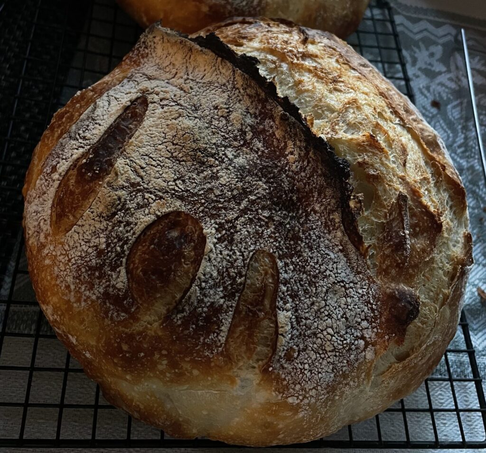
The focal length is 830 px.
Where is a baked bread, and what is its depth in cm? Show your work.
Pixel: (248, 233)
Endpoints: (34, 155), (456, 315)
Size in the image = sqrt((456 - 34)^2 + (315 - 155)^2) = 451 px
True size ≈ 23.0 cm
Depth = focal length * true size / size in the image = 830 * 23.0 / 451 = 42.3 cm
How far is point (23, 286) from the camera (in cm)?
49.9
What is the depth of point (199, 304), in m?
0.40
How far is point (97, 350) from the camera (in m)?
0.41
